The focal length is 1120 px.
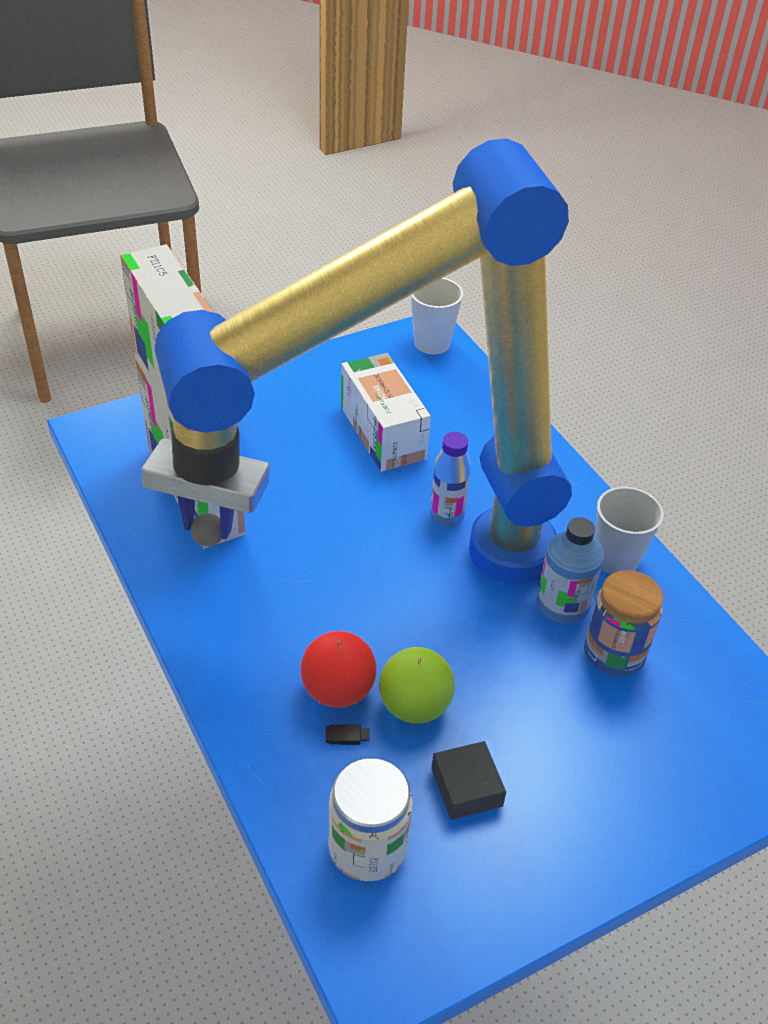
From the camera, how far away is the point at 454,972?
1.005 m

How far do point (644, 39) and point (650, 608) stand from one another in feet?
10.863

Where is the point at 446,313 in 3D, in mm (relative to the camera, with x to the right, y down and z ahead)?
(88, -278, 1573)

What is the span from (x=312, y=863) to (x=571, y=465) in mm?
650

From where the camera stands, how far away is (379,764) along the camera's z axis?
103.1cm

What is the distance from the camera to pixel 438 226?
98.4 centimetres

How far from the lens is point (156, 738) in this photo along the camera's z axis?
2.024m

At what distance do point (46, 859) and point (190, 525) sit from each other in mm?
945

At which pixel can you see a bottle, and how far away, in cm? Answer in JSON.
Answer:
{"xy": [570, 572], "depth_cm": 123.0}

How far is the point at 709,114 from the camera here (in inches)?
151.21

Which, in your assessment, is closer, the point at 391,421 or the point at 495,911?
the point at 495,911

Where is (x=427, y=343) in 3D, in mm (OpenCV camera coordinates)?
(63, -243, 1618)

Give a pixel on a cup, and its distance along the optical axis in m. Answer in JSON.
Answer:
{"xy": [628, 517], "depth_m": 1.351}

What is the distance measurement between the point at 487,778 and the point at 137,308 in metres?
0.637

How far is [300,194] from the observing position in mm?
3364

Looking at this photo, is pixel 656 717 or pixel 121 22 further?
pixel 121 22

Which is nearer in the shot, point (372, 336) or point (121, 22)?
point (372, 336)

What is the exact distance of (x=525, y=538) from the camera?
1.303 metres

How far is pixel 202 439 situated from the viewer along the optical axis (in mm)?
1065
